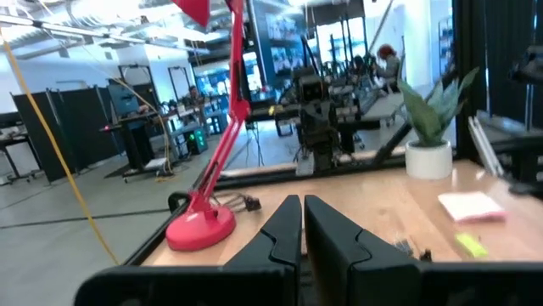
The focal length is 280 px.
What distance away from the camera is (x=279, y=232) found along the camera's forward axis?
7.3 centimetres

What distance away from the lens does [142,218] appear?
268.8 cm

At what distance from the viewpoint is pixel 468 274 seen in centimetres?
3.5

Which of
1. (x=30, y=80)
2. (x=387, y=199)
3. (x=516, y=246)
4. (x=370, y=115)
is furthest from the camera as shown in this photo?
(x=30, y=80)

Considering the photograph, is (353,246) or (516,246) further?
(516,246)

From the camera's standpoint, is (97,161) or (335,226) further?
(97,161)

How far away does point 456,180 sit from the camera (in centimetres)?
58.5

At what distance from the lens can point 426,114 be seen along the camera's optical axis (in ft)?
1.87

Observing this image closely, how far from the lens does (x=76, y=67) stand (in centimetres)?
467.8

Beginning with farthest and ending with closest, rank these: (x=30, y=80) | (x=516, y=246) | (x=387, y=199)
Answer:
(x=30, y=80), (x=387, y=199), (x=516, y=246)

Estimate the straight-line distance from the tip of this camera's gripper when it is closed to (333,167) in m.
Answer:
0.66

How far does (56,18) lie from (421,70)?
5.63 m

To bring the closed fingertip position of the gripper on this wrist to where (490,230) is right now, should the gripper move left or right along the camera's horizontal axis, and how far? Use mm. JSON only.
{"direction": "right", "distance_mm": 322}

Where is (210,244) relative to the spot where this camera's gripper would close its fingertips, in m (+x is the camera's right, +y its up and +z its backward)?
(-0.130, -0.150, -0.415)

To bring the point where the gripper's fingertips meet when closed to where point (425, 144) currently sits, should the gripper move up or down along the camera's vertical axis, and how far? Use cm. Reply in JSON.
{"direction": "up", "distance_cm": 4.6}

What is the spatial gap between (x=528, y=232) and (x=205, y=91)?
16.068 feet

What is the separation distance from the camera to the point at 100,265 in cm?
204.0

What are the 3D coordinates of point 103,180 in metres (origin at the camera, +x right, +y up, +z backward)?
(-2.690, -0.394, -4.319)

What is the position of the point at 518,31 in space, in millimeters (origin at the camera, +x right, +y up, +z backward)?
(2677, 1360, -2973)

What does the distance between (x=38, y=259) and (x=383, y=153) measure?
2913 mm

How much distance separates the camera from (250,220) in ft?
1.94

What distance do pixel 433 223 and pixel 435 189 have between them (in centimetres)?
13.4

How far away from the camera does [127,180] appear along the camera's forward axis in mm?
4062

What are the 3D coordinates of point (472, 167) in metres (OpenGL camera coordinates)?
(0.457, -0.028, -0.627)

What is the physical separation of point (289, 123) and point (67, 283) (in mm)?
2193

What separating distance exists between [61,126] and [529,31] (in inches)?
247.47

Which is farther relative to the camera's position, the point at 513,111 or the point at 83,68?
the point at 83,68
